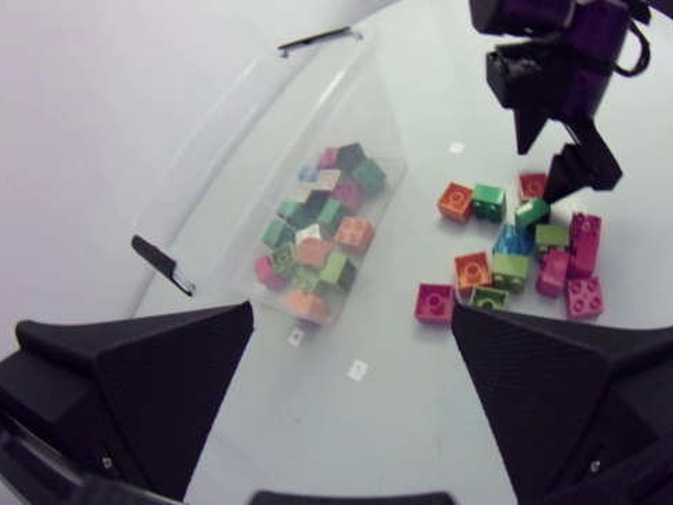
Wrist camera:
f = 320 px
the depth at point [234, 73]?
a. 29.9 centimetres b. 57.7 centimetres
b. 57.7 centimetres

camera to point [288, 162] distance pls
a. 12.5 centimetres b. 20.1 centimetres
b. 20.1 centimetres

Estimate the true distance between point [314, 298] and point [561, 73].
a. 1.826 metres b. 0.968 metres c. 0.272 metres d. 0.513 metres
c. 0.272 metres

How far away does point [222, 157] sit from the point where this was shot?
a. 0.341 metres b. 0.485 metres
a. 0.341 metres

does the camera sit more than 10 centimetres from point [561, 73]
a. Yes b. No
a. Yes

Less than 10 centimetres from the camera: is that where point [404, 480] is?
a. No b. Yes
a. No

